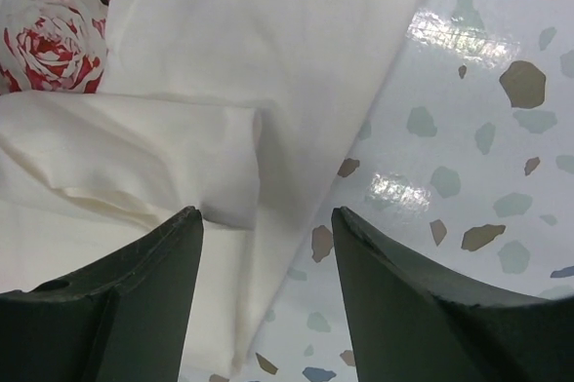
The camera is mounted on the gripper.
Query: Is the thin fabric at (254, 40) within a radius of 0.2 m around the gripper fingertips? True or false?
Result: true
